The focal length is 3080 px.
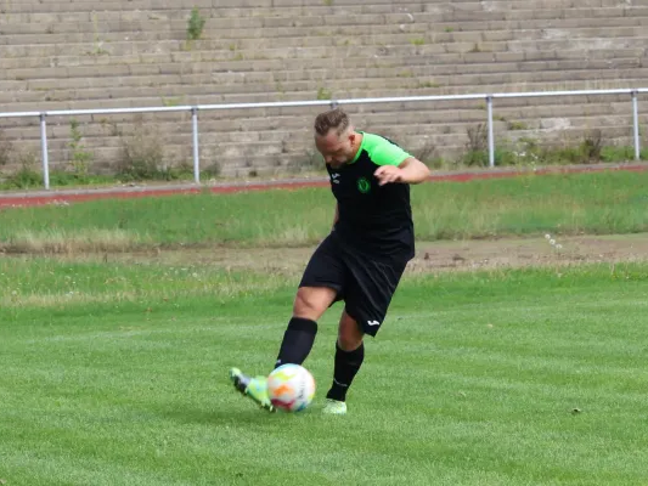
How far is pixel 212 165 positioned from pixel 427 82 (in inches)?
434

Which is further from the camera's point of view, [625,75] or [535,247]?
[625,75]

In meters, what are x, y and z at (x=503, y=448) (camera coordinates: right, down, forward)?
(0.92, 1.05, 15.75)

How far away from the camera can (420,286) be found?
117 feet

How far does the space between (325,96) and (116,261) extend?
27.3 m

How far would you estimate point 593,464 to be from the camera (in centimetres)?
1489

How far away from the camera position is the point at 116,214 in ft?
175

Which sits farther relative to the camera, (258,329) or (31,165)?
(31,165)

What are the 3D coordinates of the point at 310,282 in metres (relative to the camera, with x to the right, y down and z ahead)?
(-0.08, 0.24, 18.45)

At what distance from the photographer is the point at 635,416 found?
17449 millimetres

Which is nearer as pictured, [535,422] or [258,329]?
[535,422]

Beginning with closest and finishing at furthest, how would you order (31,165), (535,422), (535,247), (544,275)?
(535,422), (544,275), (535,247), (31,165)

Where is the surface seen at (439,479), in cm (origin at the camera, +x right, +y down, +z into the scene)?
(54, 111, 1445)

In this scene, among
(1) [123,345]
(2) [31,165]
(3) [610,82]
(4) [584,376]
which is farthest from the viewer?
(3) [610,82]

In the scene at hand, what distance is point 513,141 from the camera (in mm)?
70114

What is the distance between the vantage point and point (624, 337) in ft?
80.7

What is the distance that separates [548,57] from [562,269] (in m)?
40.7

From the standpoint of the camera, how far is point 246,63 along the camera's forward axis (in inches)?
2899

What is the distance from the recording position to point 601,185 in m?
58.9

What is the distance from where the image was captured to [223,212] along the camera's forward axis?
53.5 meters

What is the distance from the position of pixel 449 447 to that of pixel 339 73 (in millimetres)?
58806

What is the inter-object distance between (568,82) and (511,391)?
2254 inches

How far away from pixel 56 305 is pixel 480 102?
39.6 m
